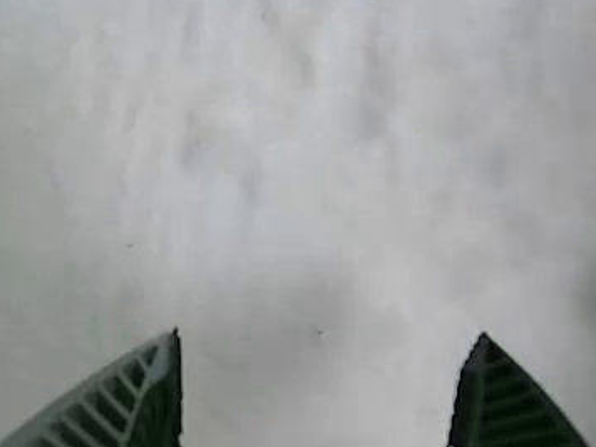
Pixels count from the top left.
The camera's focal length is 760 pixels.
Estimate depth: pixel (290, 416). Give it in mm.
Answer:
About 147 millimeters.
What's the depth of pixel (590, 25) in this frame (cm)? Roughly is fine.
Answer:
About 15 centimeters.
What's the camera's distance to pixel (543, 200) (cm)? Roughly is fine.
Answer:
About 15 centimeters.
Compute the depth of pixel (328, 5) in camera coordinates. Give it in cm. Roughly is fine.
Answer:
About 16 centimeters.
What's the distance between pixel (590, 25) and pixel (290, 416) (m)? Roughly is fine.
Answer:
About 0.09 meters.
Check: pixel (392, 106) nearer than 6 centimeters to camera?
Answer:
No.
